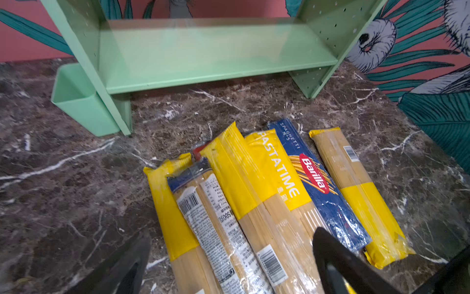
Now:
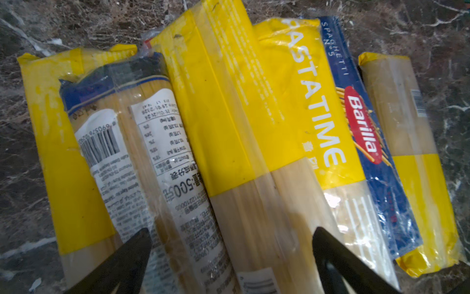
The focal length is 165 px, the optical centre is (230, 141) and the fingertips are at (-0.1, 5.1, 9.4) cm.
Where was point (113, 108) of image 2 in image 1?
[193, 185]
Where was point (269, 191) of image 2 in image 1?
[264, 211]
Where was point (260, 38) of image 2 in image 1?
[249, 142]
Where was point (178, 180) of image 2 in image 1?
[224, 212]
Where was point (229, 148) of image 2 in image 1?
[243, 194]
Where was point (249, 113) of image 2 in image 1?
[249, 178]
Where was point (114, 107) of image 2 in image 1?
[194, 185]
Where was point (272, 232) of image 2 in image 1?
[268, 229]
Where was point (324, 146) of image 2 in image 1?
[288, 188]
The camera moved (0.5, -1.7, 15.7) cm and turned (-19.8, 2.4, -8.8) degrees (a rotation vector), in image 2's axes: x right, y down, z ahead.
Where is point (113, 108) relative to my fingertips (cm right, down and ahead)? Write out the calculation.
Match in image 1: (193, 185)
Lens distortion: small
Without the rotation = (193, 185) rotated by (19.8, -2.4, 8.8) degrees = (185, 121)
Disparity in x = 185 - 113 = 72 px
Pixels from centre = 185 - 230 = -45 px
Depth = (focal length * move right - pixels from centre * move ahead) / disparity = (165 * 0.5 - (-45) * 15.7) / 72 = (82.5 - (-706.5)) / 72 = 789 / 72 = 11.0 cm
Right of the camera ≈ -7.8 cm
Down from the camera ≈ -2.0 cm
Offset = (right, down, depth) - fingertips = (-7.8, -2.0, 11.0) - (-0.1, 5.1, 9.4) = (-7.7, -7.1, 1.6) cm
Between the fingers? no
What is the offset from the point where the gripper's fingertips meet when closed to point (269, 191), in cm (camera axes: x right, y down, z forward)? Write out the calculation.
Match in image 1: (264, 211)
Lens distortion: small, but non-square pixels can throw off triangulation
Depth ≈ 10.1 cm
Right of the camera ≈ 2.4 cm
Down from the camera ≈ 2.9 cm
Offset = (right, down, depth) - fingertips = (2.4, 2.9, 10.1) - (-0.1, 5.1, 9.4) = (2.5, -2.2, 0.7) cm
Between the fingers? no
